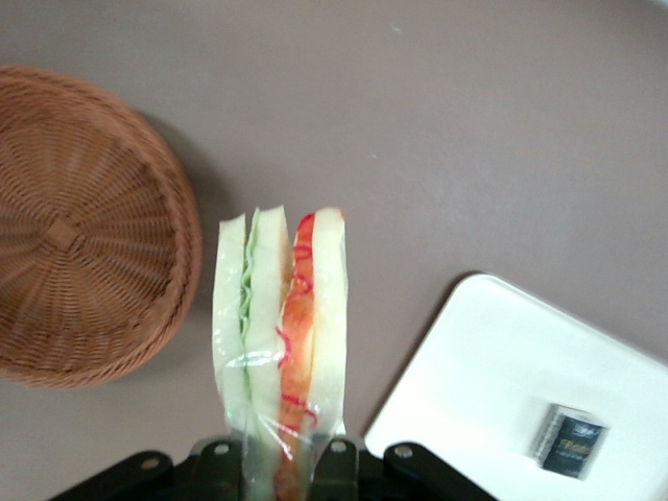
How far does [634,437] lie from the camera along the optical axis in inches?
18.96

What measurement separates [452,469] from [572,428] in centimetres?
45.1

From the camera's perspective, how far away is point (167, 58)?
1.272 ft

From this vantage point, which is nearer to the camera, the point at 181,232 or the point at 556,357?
the point at 181,232

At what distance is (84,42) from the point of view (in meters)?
0.383

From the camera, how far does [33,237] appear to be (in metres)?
0.401

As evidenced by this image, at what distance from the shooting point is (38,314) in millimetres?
418

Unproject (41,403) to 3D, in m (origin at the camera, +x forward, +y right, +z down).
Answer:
(0.456, -0.335, 0.167)

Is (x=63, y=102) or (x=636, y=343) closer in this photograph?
(x=63, y=102)

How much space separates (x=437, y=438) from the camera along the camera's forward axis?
18.66 inches

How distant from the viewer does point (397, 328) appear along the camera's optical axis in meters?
0.450

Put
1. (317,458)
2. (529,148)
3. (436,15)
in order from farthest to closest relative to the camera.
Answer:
(529,148) > (436,15) > (317,458)

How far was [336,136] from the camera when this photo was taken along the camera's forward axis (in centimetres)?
40.7

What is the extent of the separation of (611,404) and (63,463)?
0.646 metres

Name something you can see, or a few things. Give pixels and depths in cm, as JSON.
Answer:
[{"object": "basket", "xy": [85, 231], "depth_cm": 40.0}, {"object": "sandwich", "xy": [280, 334], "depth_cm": 12.2}]

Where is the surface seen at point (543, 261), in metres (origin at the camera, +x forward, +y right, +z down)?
(0.439, 0.225, 0.006)

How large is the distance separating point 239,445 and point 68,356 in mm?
384

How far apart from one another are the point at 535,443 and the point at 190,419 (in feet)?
1.337
